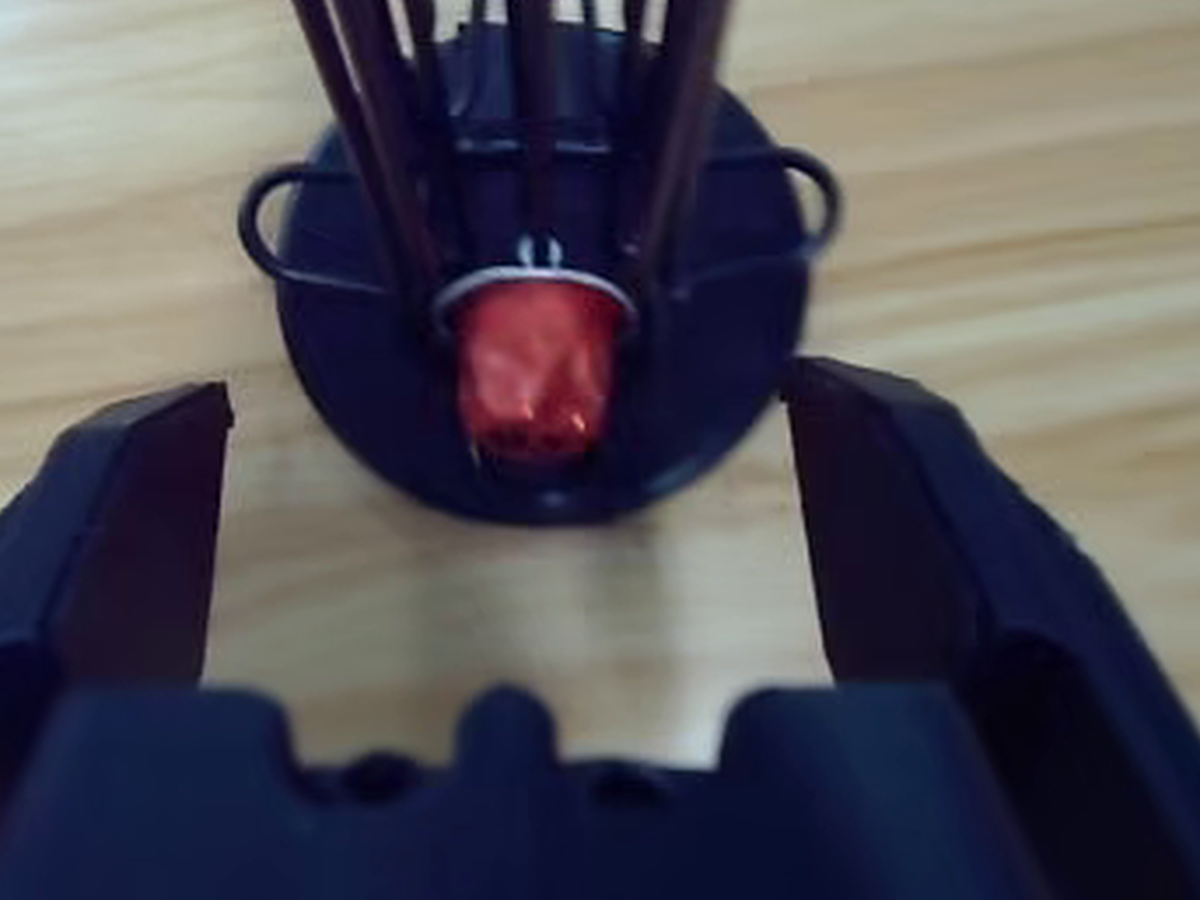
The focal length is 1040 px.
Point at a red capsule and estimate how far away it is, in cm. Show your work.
Location: (537, 369)
Endpoints: (493, 459), (552, 265)
Apparent size = sqrt((552 - 493)^2 + (459 - 265)^2) = 203 px
Real size: about 3.5 cm
Depth = focal length * real size / apparent size = 1040 * 3.5 / 203 = 17.9 cm
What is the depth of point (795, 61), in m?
0.234
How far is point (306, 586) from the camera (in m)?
0.208
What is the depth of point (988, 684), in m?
0.084
